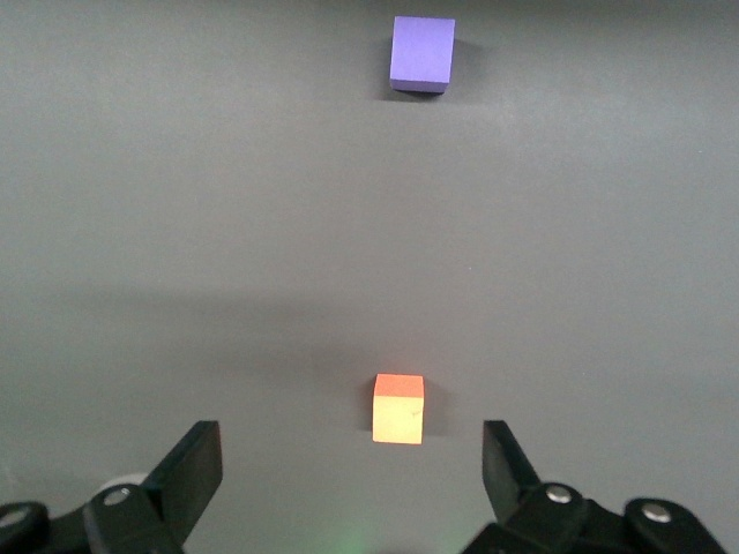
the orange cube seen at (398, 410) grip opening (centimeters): 6.2
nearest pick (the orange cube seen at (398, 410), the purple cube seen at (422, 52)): purple cube
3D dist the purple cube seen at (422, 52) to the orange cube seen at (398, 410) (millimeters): 401
